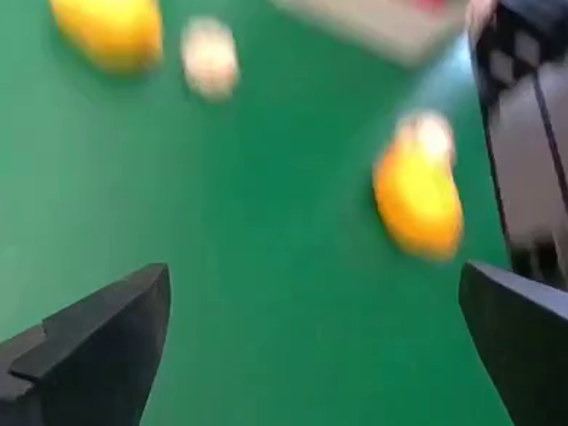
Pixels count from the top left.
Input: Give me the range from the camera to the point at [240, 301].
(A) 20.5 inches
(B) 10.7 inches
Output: B
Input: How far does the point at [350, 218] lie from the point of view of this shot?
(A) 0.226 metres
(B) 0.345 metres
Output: B
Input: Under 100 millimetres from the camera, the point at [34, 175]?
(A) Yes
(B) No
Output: B
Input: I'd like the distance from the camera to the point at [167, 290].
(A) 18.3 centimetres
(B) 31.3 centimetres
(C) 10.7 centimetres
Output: C
